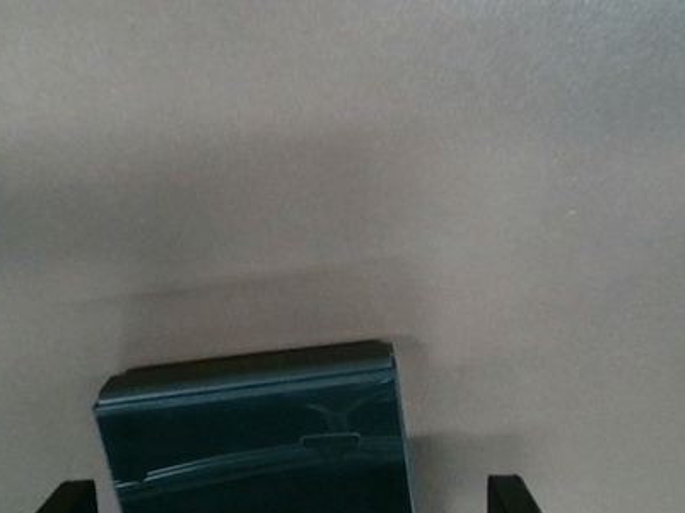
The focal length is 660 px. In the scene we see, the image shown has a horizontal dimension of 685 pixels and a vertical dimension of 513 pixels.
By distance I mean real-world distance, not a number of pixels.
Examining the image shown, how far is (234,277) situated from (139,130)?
0.132ft

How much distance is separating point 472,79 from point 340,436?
84 mm

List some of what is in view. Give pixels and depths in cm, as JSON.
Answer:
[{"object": "black phone", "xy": [265, 503], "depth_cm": 15.2}]

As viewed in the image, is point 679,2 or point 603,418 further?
point 603,418

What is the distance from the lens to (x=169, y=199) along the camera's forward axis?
6.00 inches

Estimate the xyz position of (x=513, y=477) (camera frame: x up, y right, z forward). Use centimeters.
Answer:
(-4.8, 3.7, 14.5)

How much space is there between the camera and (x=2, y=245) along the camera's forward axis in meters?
0.16

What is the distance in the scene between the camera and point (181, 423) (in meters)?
0.15

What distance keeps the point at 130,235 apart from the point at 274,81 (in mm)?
49

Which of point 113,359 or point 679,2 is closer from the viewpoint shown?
point 679,2

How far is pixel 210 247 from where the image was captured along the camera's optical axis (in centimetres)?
15.6

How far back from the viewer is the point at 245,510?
0.499 feet

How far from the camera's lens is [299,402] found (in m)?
0.15

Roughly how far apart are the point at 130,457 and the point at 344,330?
5.7 cm

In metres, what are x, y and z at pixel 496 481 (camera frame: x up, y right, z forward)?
(-0.049, 0.033, 0.144)

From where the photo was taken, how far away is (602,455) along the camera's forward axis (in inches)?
6.65

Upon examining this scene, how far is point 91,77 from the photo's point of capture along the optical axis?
0.14m
